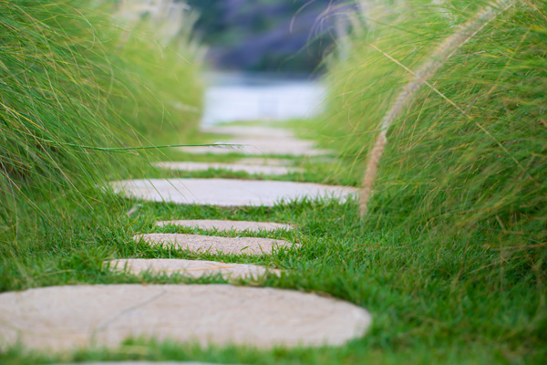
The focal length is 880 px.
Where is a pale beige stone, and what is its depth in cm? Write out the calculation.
Pixel: (227, 192)
Endpoints: (114, 190), (356, 193)
Apparent size = √((356 − 114)² + (193 − 190)²) = 242 px
Physical size ≈ 79.0 cm
Distance from the camera = focal length × physical size / apparent size = 880 × 79.0 / 242 = 287.3 cm
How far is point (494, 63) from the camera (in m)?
2.175
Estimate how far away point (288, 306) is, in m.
1.873
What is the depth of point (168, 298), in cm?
189.0
